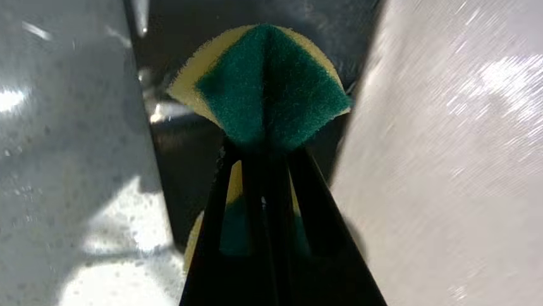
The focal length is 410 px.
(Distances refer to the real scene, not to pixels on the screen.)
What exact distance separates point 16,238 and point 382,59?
0.203m

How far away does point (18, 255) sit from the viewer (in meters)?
0.183

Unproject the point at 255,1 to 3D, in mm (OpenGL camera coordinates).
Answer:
(-8, 72, -194)

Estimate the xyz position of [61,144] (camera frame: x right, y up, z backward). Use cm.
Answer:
(-9.6, 0.4, -17.7)

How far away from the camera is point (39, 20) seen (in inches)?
6.34

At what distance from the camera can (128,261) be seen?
20.6 centimetres

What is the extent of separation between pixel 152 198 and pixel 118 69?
0.066m

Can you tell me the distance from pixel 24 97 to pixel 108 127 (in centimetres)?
3.8

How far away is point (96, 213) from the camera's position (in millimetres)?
192

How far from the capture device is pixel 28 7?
158 millimetres

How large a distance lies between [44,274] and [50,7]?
0.413 feet

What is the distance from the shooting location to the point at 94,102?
7.01 inches

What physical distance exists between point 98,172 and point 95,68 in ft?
0.160

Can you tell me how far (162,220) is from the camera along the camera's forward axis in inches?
8.18

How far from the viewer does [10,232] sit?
0.585ft

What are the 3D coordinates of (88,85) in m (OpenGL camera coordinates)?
(-0.083, 0.030, -0.175)

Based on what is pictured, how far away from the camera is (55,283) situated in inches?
7.63

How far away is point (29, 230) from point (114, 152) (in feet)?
0.179
